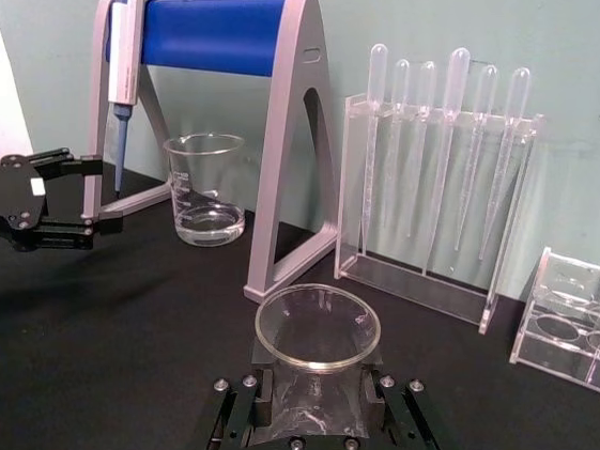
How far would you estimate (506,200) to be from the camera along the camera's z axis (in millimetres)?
382

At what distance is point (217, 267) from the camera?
1.502 feet

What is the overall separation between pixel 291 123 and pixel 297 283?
164 millimetres

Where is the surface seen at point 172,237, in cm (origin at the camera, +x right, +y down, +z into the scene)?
(-15.6, 1.5, 51.4)

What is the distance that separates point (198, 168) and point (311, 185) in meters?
0.14

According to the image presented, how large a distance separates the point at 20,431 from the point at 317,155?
34.1 cm

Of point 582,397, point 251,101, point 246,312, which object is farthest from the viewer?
point 251,101

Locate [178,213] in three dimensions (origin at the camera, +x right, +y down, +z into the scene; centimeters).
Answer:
(-14.3, -1.4, 49.1)

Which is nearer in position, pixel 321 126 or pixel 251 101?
pixel 321 126

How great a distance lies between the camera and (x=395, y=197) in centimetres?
44.9

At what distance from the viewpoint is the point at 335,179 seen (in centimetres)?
46.4

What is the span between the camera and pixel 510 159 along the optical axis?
1.126ft

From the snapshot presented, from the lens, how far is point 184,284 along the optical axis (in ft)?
1.41

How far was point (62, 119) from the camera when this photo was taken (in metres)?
0.82

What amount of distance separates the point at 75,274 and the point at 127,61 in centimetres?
23.2

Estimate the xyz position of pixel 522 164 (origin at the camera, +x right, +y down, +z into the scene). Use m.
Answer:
(0.181, -0.050, 0.341)

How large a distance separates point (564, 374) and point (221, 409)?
306mm

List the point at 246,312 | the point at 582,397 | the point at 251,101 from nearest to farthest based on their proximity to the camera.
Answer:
the point at 582,397 < the point at 246,312 < the point at 251,101

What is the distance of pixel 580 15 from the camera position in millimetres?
309

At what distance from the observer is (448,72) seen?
323 millimetres

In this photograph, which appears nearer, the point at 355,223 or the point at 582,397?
the point at 582,397

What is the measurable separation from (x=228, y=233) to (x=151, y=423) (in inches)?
9.85

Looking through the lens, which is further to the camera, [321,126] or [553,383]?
[321,126]
